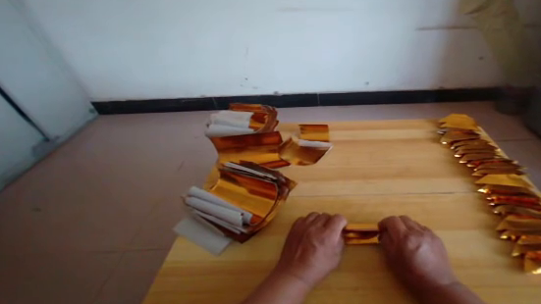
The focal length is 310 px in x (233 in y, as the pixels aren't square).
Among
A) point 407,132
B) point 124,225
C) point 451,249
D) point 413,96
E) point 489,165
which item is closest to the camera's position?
point 451,249

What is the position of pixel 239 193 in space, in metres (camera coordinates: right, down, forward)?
(-0.049, 0.091, 0.569)

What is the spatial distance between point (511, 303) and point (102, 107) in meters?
2.264

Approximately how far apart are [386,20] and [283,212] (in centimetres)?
136.0

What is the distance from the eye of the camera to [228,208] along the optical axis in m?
0.483

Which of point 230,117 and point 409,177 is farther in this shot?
point 230,117

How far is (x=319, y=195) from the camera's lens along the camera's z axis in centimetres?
56.3

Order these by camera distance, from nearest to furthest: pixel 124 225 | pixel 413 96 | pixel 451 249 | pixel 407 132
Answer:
pixel 451 249, pixel 407 132, pixel 124 225, pixel 413 96

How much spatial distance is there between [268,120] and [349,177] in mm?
262

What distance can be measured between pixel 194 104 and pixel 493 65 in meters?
1.809

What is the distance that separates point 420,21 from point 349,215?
1366 mm

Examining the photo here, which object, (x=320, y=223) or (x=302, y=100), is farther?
(x=302, y=100)

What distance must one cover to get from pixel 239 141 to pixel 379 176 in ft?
1.107

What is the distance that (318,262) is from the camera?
16.13 inches

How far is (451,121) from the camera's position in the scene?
676 mm

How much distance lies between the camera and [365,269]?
433mm

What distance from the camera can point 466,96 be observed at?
1.665m

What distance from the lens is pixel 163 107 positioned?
6.943 feet

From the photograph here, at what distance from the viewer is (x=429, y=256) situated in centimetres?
37.5

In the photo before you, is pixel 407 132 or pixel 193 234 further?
pixel 407 132

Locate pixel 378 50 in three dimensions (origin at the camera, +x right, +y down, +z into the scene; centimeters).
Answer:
(54.4, -68.5, 142.7)

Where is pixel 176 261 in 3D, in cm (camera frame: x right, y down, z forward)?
(-12.7, 20.2, 51.1)

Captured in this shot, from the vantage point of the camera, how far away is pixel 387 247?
1.375 feet
